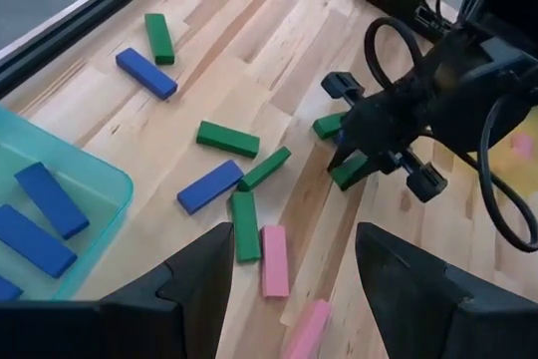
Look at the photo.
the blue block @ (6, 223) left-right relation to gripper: left
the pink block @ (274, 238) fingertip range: 24.3 centimetres
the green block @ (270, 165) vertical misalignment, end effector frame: 5.5 centimetres down
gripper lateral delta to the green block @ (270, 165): 0.9 centimetres left
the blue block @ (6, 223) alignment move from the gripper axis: 23.6 centimetres left, 7.2 centimetres down
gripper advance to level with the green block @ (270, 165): 26.6 centimetres
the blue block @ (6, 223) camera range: 27.4 centimetres
